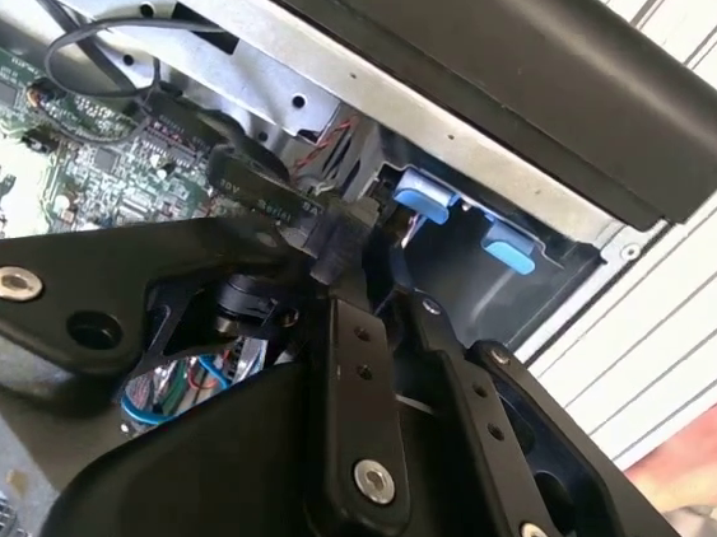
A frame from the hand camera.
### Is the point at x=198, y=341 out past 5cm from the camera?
yes

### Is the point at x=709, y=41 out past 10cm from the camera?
yes

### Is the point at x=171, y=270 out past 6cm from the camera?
yes

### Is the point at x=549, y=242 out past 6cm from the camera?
yes

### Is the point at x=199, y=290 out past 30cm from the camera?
no

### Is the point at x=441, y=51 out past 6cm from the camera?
yes

